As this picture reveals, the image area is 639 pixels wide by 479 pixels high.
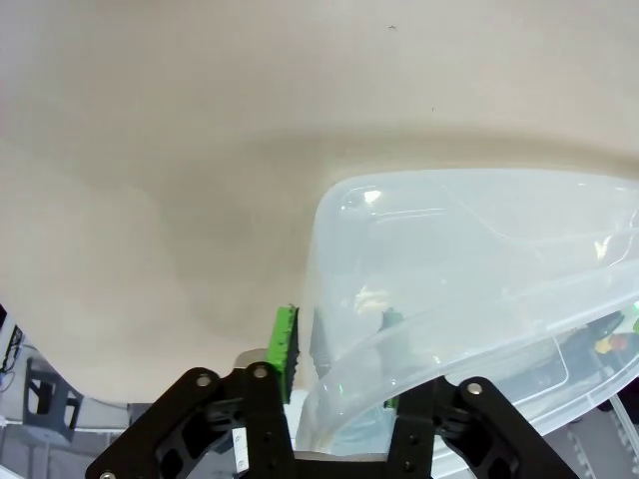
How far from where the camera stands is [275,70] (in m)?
0.122

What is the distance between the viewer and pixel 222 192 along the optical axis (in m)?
0.152

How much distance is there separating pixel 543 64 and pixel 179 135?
0.548ft

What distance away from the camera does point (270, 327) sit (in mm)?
223

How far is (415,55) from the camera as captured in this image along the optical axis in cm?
12.6

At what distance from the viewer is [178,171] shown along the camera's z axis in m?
0.141

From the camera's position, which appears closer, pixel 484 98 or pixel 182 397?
pixel 182 397

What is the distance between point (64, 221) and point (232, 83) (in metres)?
0.104

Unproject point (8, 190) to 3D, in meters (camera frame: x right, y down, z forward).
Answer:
(-0.147, -0.026, 0.124)

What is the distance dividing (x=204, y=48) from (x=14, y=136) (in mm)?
92

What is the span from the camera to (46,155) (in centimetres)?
12.0

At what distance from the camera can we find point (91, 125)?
11.8 cm

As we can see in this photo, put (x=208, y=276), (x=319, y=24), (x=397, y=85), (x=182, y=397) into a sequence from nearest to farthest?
(x=182, y=397) → (x=319, y=24) → (x=397, y=85) → (x=208, y=276)

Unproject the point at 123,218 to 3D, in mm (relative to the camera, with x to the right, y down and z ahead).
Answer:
(-90, -12, 150)

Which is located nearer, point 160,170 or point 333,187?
point 160,170

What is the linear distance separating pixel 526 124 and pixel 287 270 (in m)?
0.147

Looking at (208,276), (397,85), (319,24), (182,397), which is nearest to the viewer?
(182,397)

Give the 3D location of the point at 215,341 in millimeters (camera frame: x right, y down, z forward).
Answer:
(-68, 63, 223)

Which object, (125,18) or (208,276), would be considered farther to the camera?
(208,276)

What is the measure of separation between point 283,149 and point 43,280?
0.155m

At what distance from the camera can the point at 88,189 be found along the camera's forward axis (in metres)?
0.136

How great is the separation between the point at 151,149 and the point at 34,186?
63 mm

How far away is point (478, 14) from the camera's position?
116 mm
